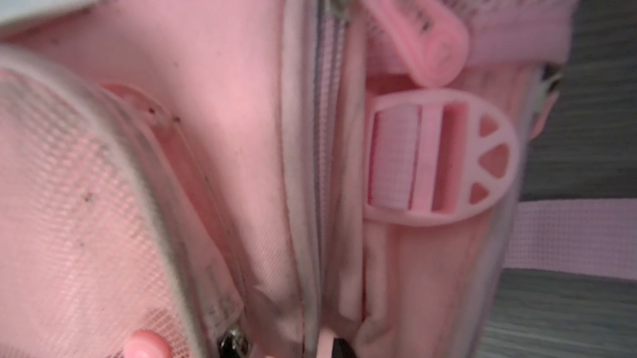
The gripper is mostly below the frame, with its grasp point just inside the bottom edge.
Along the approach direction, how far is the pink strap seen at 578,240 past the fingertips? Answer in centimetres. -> About 1.3cm, forward only.
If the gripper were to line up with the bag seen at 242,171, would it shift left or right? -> The bag seen at 242,171? left.
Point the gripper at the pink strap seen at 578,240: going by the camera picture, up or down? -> Direction: up.
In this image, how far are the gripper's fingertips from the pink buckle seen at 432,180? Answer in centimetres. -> Close to 7.6cm.
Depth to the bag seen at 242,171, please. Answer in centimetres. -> Roughly 6.7cm.
